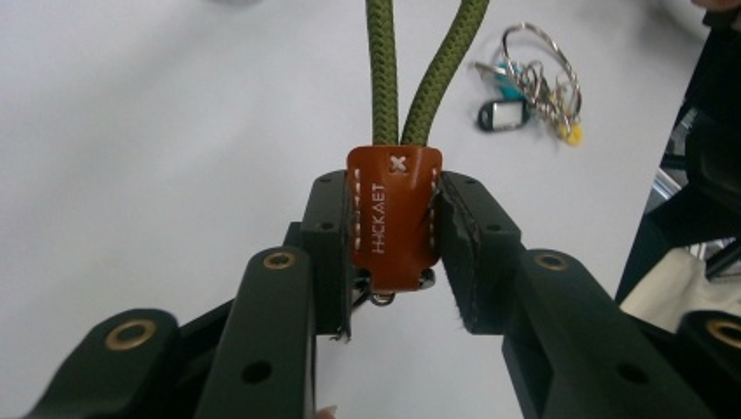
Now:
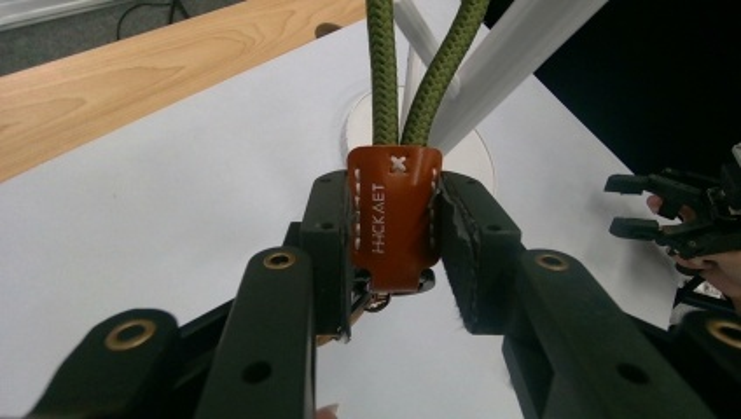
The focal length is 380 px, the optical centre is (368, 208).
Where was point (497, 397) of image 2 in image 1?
[452, 136]
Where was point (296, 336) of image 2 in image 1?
on the gripper
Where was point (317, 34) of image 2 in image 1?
out of view
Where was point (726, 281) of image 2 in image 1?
out of view
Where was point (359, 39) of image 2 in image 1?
out of view
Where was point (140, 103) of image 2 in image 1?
out of view
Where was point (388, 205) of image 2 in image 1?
moved
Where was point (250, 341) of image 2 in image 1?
on the gripper
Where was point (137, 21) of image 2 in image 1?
out of view
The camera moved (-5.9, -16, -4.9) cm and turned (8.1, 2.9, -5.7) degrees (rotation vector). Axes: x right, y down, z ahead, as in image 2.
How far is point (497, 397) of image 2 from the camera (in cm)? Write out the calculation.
Match in image 1: (452, 136)
Lens distortion: small
Without the rotation = (452, 136) rotated by (-8.1, -2.9, 5.7) degrees = (435, 198)
Disparity in y = 198 - 397 = -199 px
Pixels from centre = 198 - 208 = -10 px
Depth = (focal length * move down - pixels from centre * move ahead) / disparity = (380 * (-16) - (-10) * (-4.9)) / (-199) = (-6080 - 49) / (-199) = -6129 / (-199) = 30.8 cm
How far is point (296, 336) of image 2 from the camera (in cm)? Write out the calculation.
Match in image 1: it moves with the camera, so can't triangulate
Estimated depth ~ 5.6 cm
